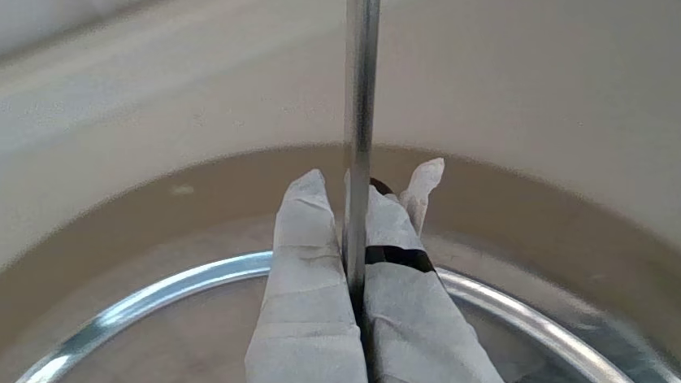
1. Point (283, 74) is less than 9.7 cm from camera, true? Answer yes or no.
No
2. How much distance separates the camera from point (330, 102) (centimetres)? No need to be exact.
Approximately 21 cm
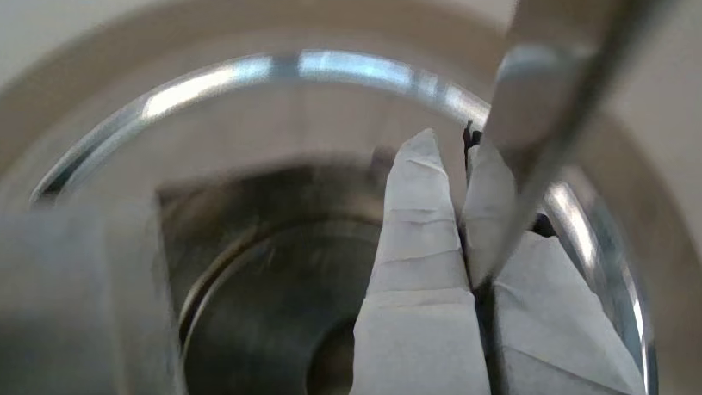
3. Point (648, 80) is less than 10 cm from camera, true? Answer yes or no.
No
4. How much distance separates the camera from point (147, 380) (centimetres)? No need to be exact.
Approximately 19 cm
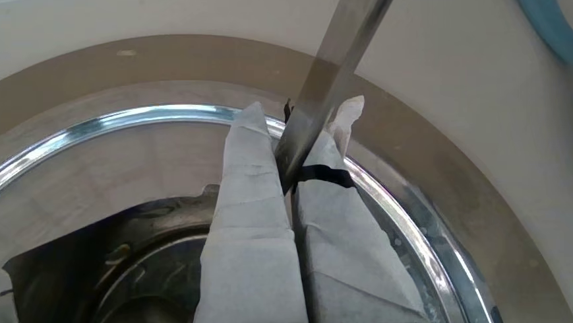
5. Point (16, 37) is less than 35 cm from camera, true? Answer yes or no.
Yes
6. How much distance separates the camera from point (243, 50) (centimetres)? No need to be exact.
Approximately 21 cm
